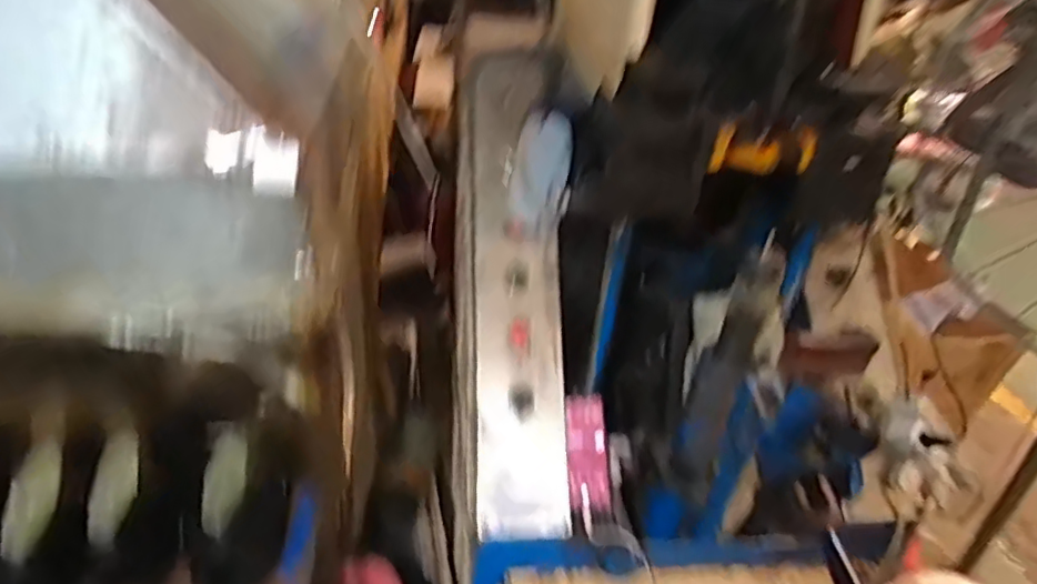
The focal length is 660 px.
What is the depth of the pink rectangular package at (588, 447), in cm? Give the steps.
Opposite edges: (586, 395), (593, 514)
Real span ~ 17.5 cm
Span in the image = sqrt((593 - 586)**2 + (514 - 395)**2) = 119 px
Distance = focal length * real span / span in the image = 660 * 17.5 / 119 = 97.1 cm
